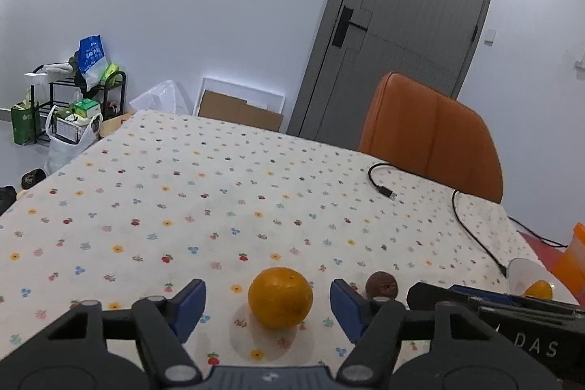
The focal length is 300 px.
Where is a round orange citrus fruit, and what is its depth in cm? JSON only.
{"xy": [280, 294], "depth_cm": 16.5}
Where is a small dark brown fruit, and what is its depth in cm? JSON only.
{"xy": [381, 283], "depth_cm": 21.0}
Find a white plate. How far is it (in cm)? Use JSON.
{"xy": [523, 271], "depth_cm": 26.0}
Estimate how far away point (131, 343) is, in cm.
14.2
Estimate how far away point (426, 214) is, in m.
0.367
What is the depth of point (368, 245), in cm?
27.7
